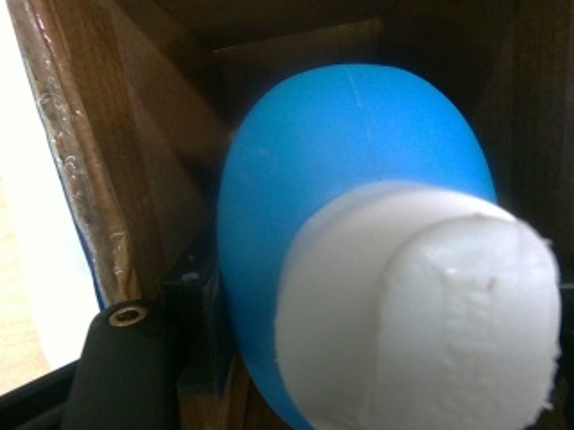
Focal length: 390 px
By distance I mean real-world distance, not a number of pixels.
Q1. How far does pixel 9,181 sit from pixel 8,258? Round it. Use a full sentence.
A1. The actual distance between pixel 8,258 and pixel 9,181 is close to 0.05 m.

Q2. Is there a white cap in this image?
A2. Yes

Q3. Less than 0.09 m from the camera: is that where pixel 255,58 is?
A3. No

